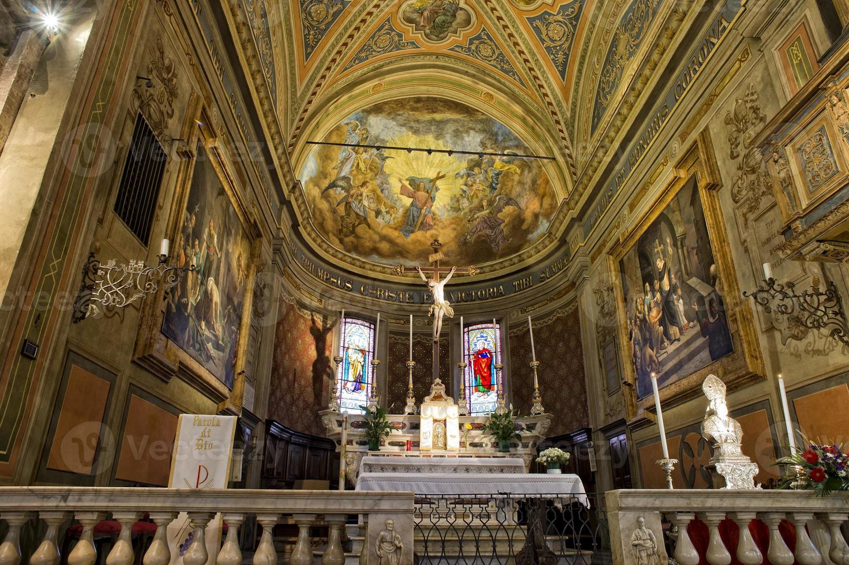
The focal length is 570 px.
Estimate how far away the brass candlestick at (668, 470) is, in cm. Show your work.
Opposite edges: (659, 459), (673, 488)
Physical span ≈ 29.1 cm
Span in pixels = sqrt((673 - 659)^2 + (488 - 459)^2) = 32 px
Distance from the camera = focal length * physical span / span in pixels = 570 * 29.1 / 32 = 518.3 cm
